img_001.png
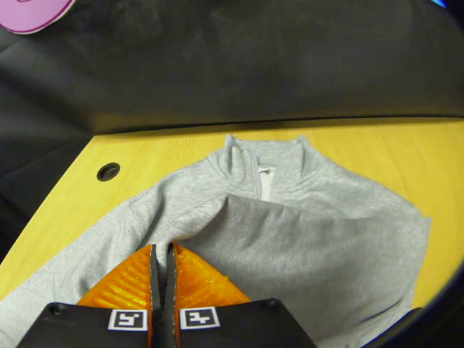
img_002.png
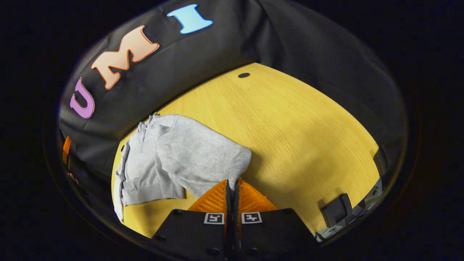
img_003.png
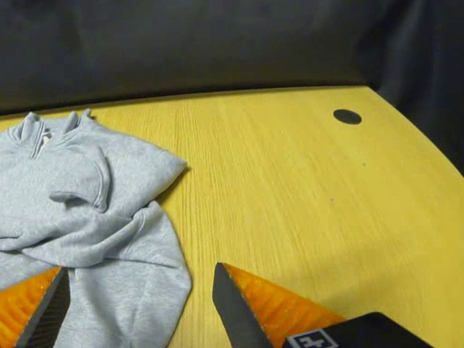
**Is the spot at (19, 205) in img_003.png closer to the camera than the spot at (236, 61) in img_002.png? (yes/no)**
Yes

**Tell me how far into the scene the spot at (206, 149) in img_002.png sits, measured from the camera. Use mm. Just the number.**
268

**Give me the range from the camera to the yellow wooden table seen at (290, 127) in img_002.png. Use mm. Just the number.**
242

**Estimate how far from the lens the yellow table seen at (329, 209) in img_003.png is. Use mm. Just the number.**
348

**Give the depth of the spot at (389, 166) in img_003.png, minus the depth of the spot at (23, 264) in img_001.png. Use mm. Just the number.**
171

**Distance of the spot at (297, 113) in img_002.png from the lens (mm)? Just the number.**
256

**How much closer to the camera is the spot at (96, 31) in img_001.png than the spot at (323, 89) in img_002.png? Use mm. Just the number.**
228

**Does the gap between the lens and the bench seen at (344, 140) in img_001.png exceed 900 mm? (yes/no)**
No

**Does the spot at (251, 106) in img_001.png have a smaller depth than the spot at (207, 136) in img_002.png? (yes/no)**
No

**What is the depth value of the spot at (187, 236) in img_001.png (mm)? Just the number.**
153

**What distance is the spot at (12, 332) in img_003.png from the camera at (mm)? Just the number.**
68

